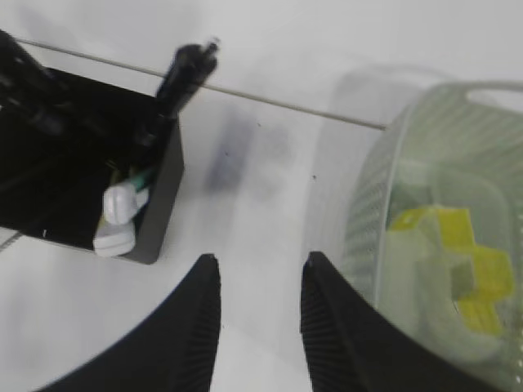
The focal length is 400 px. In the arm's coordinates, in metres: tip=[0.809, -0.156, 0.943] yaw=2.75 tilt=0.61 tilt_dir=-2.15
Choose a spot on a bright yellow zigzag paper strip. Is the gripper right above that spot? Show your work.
Bright yellow zigzag paper strip: pixel (456, 229)
Spot straight below the gripper: (226, 256)
Gap right in the picture: about 0.153 m
Gap up in the picture: about 0.017 m
Picture right, in the arm's axes = (cos(yaw), sin(yaw)) = (cos(2.75), sin(2.75)) = (-0.924, 0.382)
Picture up, in the arm's axes = (-sin(yaw), cos(yaw)) = (-0.382, -0.924)
Move = gap right * picture right + gap up * picture up = 0.153 * (-0.924, 0.382) + 0.017 * (-0.382, -0.924) = (-0.148, 0.043) m
Target = tip + move = (0.809, -0.156) + (-0.148, 0.043) = (0.661, -0.113) m
Distance to move = sqrt((-0.148)^2 + 0.043^2) = 0.154 m
Lined up (within 0.02 m)? 0.154 >= 0.02, so no
